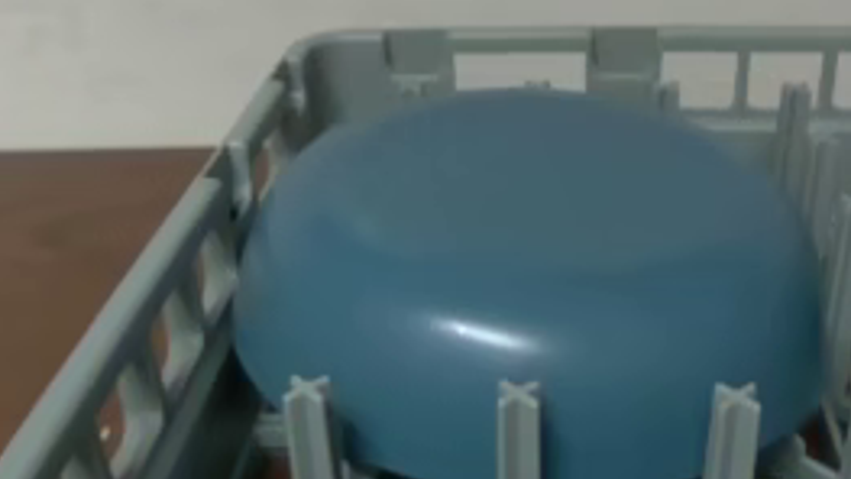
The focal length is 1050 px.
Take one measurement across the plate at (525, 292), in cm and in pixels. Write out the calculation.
Actual size ≈ 17.8 cm
Edge pixels: (237, 299), (820, 299)
Size in pixels = 820 − 237 = 583 px
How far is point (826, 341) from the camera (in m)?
0.34
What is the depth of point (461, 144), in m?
0.35
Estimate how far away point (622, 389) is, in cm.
27.9
